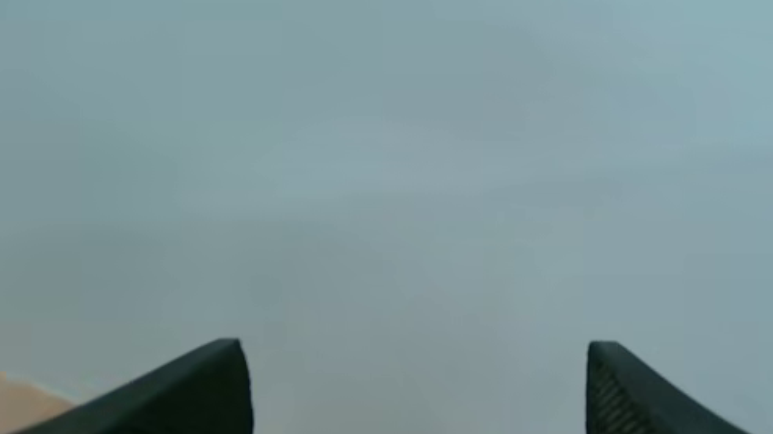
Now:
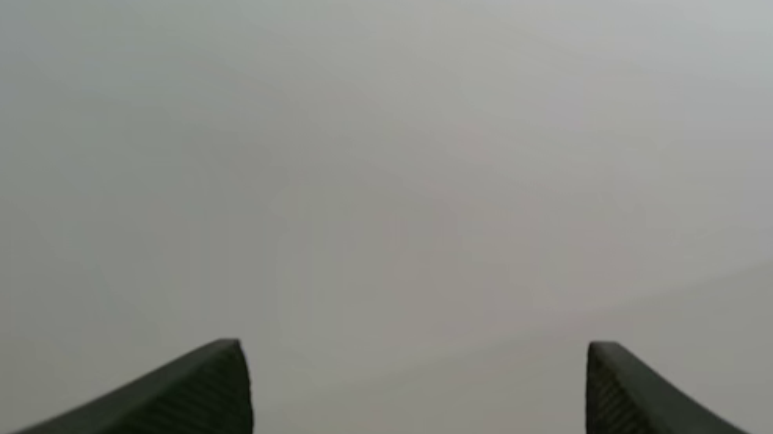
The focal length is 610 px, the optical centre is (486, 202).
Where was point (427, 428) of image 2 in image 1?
[602, 263]
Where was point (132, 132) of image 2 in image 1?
out of view
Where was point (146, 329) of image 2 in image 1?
[198, 75]
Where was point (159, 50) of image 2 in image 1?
out of view
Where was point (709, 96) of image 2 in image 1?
out of view
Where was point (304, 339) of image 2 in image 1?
[429, 110]
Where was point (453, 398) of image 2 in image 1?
[652, 226]
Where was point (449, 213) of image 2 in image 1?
out of view
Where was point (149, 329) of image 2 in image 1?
[203, 75]
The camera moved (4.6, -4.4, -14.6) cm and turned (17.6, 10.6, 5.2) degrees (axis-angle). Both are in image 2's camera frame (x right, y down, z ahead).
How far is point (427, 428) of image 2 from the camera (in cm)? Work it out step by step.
Same point in image 1: (602, 263)
Lens distortion: small
With the camera's turn undone = (602, 263) rotated by (-17.6, -10.6, -5.2) degrees = (506, 455)
Parallax in x = 506 - 427 = 79 px
Pixels from centre = 506 - 486 = 20 px
Depth = (focal length * move right - pixels from centre * move ahead) / parallax = (610 * 4.6 - 20 * (-14.6)) / 79 = (2806 - (-292)) / 79 = 3098 / 79 = 39.2 cm
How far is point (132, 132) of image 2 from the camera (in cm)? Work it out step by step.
Same point in image 1: out of view, so can't triangulate
Estimated depth: about 33.4 cm
